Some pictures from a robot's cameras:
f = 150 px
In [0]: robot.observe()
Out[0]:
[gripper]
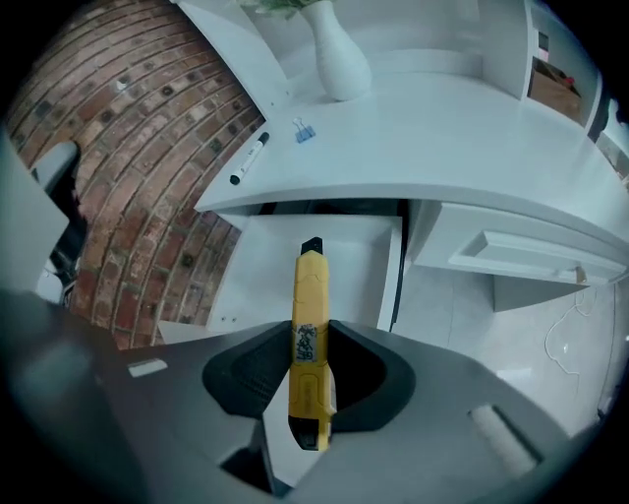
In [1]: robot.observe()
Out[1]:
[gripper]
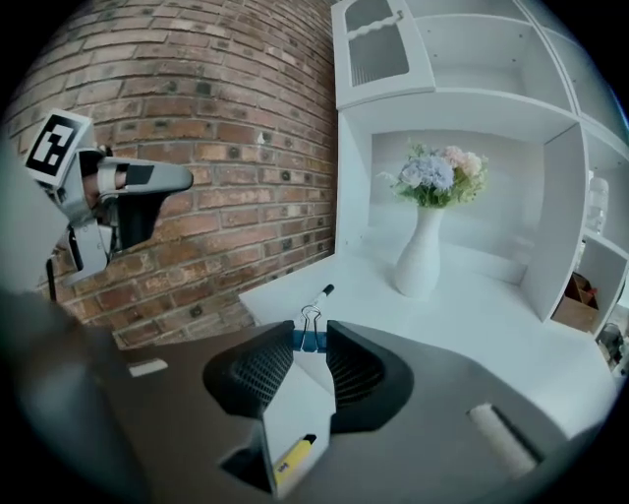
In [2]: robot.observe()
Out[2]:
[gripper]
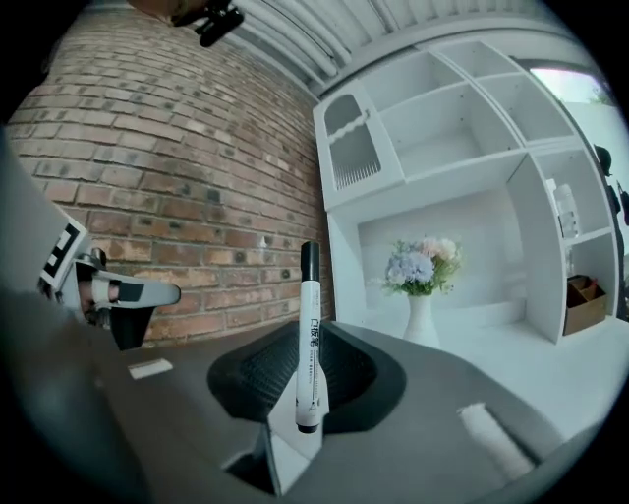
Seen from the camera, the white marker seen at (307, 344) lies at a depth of 0.098 m.
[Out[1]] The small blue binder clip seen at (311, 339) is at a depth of 0.104 m.
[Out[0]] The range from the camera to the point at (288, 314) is 0.298 m.
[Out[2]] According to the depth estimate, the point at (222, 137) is 0.395 m from the camera.
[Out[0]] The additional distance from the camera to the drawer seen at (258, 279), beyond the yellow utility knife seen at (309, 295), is 0.266 m.
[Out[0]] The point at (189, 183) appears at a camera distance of 0.328 m.
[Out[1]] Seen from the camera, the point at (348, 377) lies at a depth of 0.075 m.
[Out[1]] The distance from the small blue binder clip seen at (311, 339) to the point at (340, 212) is 0.444 m.
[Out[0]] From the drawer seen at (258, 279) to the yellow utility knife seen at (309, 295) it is 0.303 m.
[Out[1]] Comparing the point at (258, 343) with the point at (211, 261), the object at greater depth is the point at (211, 261).
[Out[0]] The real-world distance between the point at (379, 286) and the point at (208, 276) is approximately 0.483 m.
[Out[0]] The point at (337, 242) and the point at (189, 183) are 0.438 m apart.
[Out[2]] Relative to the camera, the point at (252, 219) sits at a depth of 0.462 m.
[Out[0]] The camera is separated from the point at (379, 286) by 0.253 m.
